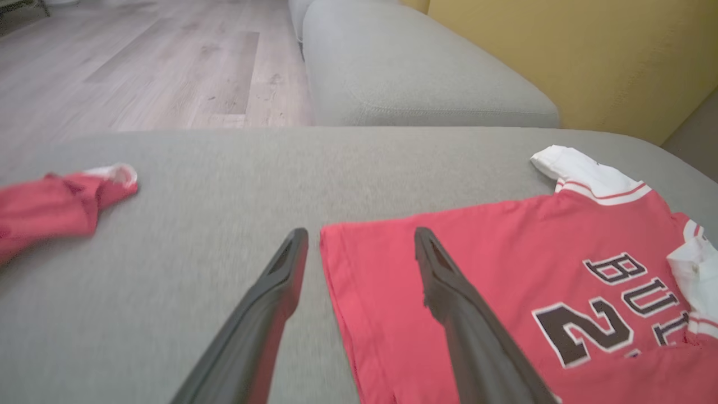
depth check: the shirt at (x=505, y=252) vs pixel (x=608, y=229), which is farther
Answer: pixel (x=608, y=229)
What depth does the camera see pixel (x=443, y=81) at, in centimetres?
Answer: 60.2 centimetres
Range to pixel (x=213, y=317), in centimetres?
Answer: 18.0 centimetres
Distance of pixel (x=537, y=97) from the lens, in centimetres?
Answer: 64.6 centimetres
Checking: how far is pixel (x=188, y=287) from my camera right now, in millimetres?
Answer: 192 millimetres
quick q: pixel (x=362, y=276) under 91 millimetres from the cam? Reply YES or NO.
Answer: NO
